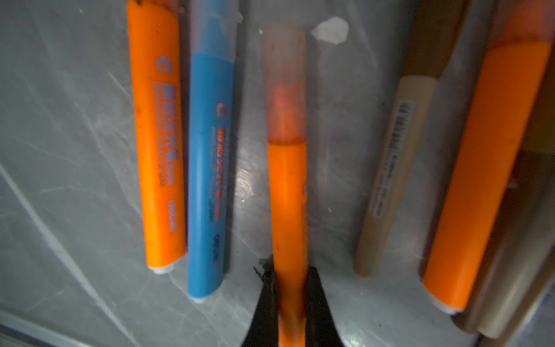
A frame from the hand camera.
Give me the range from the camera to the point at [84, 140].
8.6 centimeters.
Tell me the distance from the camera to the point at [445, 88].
7.5 centimeters.
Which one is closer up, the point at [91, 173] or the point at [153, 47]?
The point at [153, 47].
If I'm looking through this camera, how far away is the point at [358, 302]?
9.9 centimeters.
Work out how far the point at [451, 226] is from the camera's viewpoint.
7.8 centimeters.
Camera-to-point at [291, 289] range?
8.1 centimeters.
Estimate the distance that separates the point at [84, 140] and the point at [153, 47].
5.5 centimeters.
